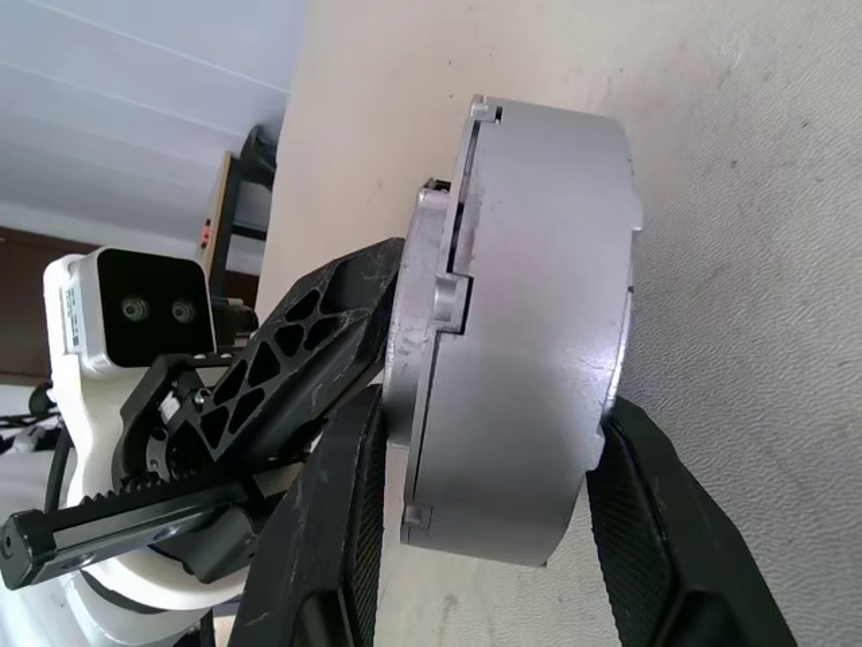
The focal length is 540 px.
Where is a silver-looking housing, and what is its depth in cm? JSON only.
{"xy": [513, 295], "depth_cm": 7.4}
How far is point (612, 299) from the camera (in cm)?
7.6
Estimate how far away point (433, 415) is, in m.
0.076
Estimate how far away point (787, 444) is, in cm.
10.2
